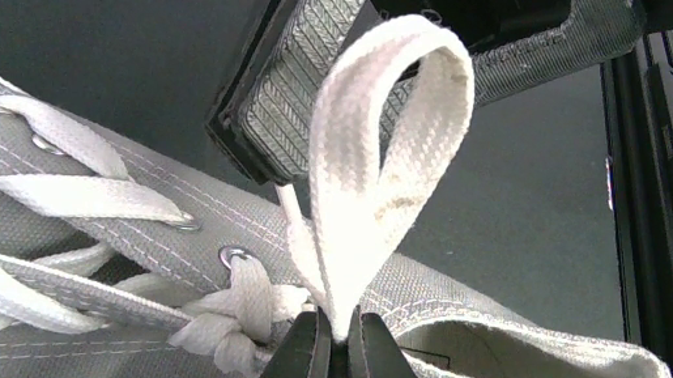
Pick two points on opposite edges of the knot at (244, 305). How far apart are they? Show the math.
Real size ≈ 1.9 cm
Opposite edges: (206, 355), (267, 275)
Apparent size = √((267 − 206)² + (355 − 275)²) = 101 px
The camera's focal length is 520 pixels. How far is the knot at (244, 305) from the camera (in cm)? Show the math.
Depth = focal length × real size ÷ apparent size = 520 × 1.9 ÷ 101 = 9.8 cm
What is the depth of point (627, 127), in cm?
36.1
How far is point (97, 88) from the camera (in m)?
0.18
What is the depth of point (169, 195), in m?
0.12
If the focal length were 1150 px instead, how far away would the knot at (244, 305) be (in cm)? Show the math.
Depth = focal length × real size ÷ apparent size = 1150 × 1.9 ÷ 101 = 21.6 cm
